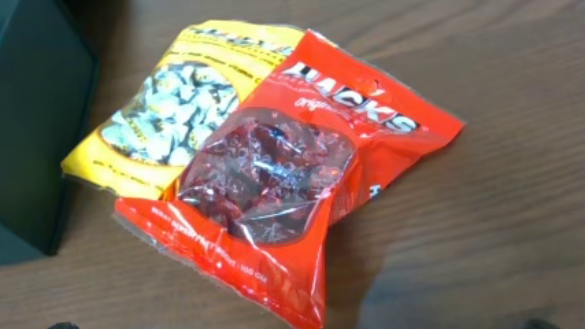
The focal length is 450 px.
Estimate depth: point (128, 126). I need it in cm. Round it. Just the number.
27
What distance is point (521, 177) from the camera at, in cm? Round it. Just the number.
22
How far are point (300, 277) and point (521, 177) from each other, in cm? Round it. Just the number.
12
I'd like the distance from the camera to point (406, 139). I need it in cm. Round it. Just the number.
23
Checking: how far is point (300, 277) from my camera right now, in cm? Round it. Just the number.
18
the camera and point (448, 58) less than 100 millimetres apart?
no
